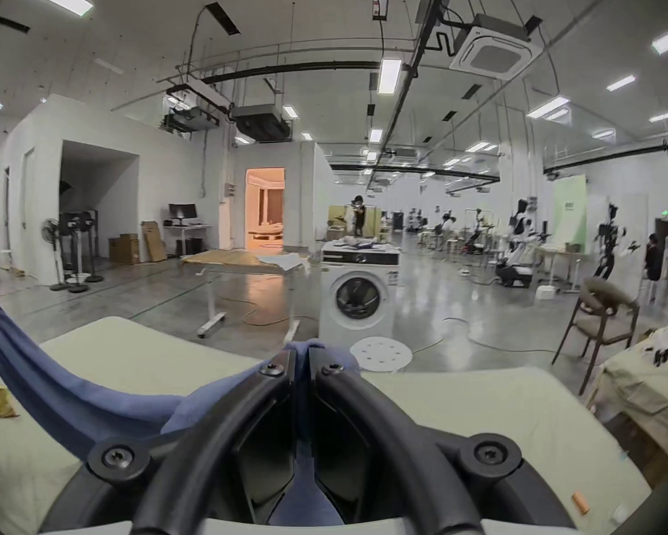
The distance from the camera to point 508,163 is 5.50 m.
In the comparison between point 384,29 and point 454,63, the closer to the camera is point 454,63.
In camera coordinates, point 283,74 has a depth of 5.90 m.
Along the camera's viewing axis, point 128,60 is 3.65 m out.
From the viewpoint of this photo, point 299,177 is 6.56 m away.
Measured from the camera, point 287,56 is 4.90 m away.
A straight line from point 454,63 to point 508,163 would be 4.23 m long.
